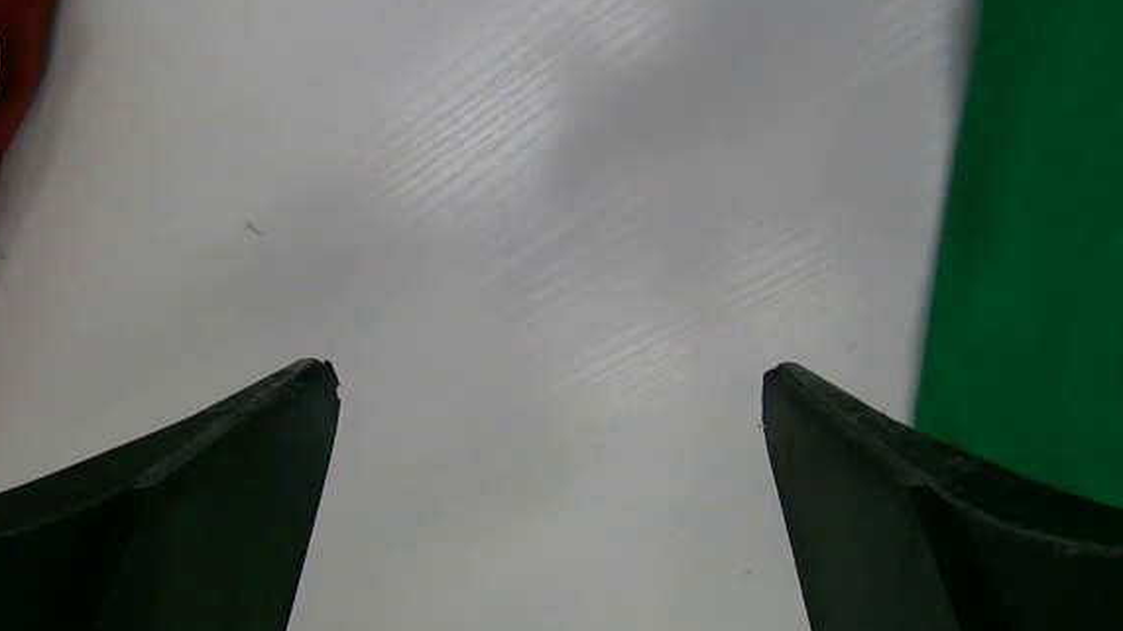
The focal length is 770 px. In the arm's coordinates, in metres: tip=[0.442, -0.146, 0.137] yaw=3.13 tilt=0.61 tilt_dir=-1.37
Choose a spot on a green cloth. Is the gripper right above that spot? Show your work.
Green cloth: at (1061, 374)
Where the gripper would land: (614, 231)
Offset right in the image ≈ 0.151 m
Offset up in the image ≈ -0.045 m
Image right, in the arm's axes = (cos(yaw), sin(yaw)) = (cos(3.13), sin(3.13)) = (-1.000, 0.012)
Image up, in the arm's axes = (-sin(yaw), cos(yaw)) = (-0.012, -1.000)
Move = offset right × image right + offset up × image up = 0.151 × (-1.000, 0.012) + (-0.045) × (-0.012, -1.000) = (-0.150, 0.047) m
New position = tip + move = (0.442, -0.146) + (-0.150, 0.047) = (0.292, -0.099) m
Distance to move = √((-0.150)² + 0.047²) = 0.157 m
Lined up (within 0.02 m)? 0.157 ≥ 0.02, so no
